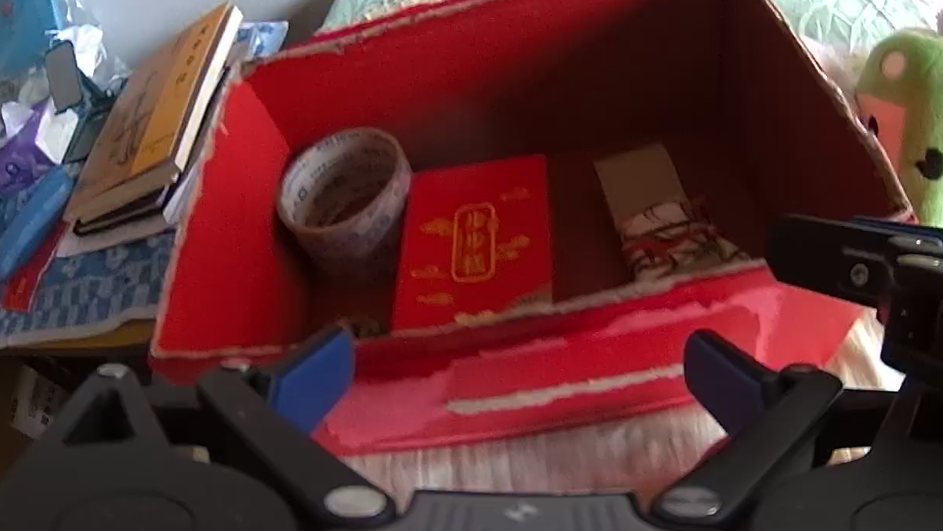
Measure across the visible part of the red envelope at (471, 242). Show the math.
Actual span ≈ 8.1 cm
Edges: (400, 249), (551, 236)
Span in pixels = √((551 - 400)² + (249 - 236)²) = 152 px
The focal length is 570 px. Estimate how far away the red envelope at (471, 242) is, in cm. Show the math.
Distance = focal length × actual span / span in pixels = 570 × 8.1 / 152 = 30.4 cm
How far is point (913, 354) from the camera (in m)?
0.077
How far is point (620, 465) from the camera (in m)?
0.254
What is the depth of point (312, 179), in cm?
35.4
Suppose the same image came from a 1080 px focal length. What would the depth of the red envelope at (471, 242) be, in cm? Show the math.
Distance = focal length × actual span / span in pixels = 1080 × 8.1 / 152 = 57.6 cm
